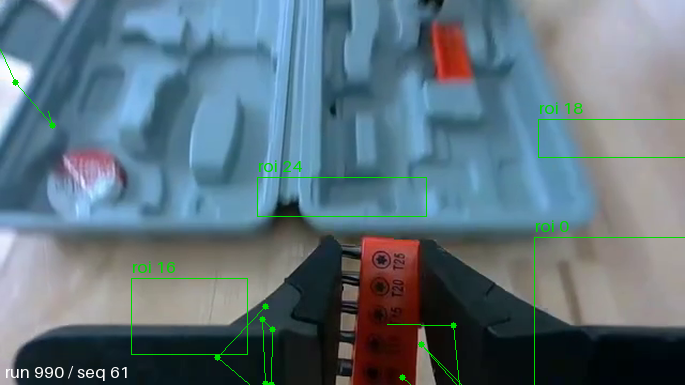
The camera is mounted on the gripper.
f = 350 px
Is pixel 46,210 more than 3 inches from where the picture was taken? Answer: yes
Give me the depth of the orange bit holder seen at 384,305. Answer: ~3.8 inches
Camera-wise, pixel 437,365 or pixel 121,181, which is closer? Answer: pixel 437,365
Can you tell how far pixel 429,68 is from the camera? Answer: ~8.2 inches
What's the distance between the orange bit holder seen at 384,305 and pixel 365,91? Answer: ~5.3 inches
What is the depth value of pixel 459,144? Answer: ~7.2 inches
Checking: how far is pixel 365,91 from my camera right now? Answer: ~7.7 inches
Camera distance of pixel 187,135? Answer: ~7.2 inches
